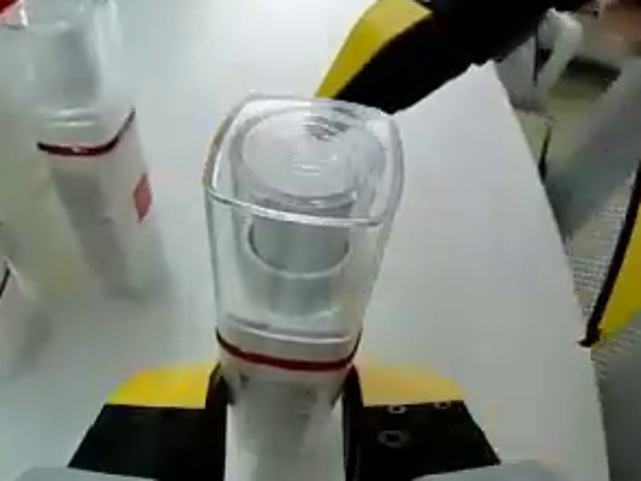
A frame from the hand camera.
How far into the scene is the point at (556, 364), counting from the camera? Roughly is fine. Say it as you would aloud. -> Seven inches.
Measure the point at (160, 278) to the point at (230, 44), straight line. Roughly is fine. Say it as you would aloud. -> Nine inches.
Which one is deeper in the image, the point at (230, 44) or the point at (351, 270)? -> The point at (230, 44).
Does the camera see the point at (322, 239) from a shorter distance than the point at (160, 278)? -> Yes.
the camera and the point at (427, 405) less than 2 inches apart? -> No.
